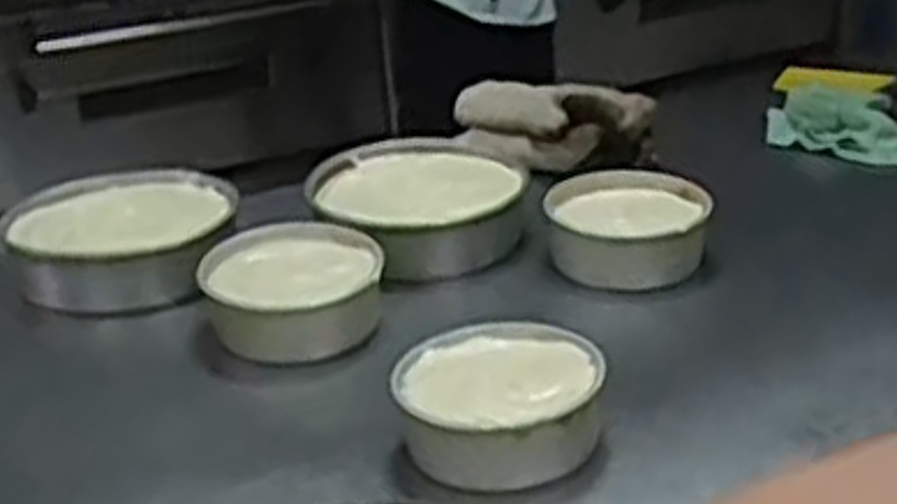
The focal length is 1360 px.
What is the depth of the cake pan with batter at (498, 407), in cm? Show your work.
Edge pixels: (390, 391), (603, 391)
Real size ≈ 19.6 cm
Size in pixels = 603 − 390 = 213 px
Depth = focal length × real size / size in pixels = 1360 × 19.6 / 213 = 125.1 cm
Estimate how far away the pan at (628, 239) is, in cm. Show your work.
Edge pixels: (545, 232), (709, 232)
Real size ≈ 19.2 cm
Size in pixels = 709 − 545 = 164 px
Depth = focal length × real size / size in pixels = 1360 × 19.2 / 164 = 159.2 cm
